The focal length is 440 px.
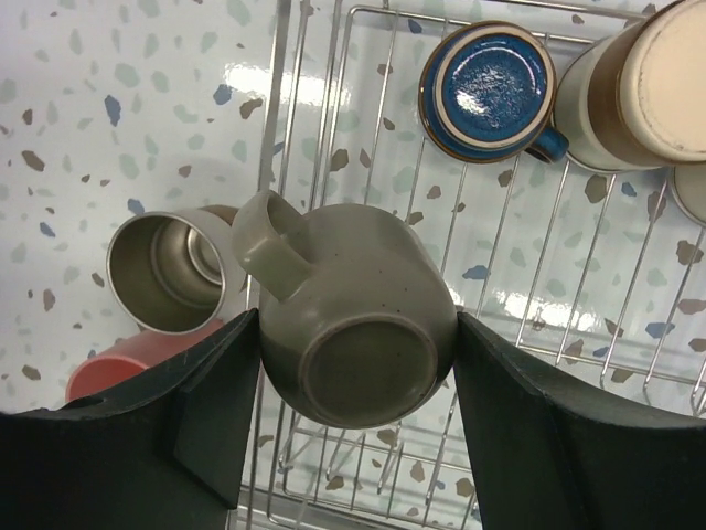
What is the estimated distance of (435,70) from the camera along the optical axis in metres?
0.191

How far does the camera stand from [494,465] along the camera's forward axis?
0.326ft

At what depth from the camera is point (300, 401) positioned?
0.402 ft

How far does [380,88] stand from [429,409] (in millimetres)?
245

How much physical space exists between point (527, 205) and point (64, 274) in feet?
1.238

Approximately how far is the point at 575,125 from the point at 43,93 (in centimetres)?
37.3

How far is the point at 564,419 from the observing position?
0.065 meters

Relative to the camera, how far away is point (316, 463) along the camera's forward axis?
37.8 centimetres

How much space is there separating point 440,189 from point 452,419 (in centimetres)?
18.3

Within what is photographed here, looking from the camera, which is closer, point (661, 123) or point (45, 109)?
point (661, 123)

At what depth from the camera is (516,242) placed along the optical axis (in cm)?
30.7

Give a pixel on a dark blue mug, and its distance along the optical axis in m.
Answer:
(485, 86), 0.187 m

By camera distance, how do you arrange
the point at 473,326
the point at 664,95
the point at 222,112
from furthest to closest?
the point at 222,112 > the point at 664,95 > the point at 473,326

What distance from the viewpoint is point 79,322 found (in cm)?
37.6

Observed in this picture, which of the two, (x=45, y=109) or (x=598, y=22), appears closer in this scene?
(x=598, y=22)

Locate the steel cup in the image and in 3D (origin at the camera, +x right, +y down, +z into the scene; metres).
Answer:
(166, 271), at (-0.141, 0.000, 0.311)

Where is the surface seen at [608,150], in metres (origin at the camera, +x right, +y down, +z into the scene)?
(0.119, -0.058, 0.208)

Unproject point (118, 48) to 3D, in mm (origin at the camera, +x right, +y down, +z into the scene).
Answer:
(-176, -162, 311)

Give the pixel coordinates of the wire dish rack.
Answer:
[273, 133]

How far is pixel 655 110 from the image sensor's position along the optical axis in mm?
177

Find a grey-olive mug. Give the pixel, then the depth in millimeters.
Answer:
(353, 315), 111 millimeters
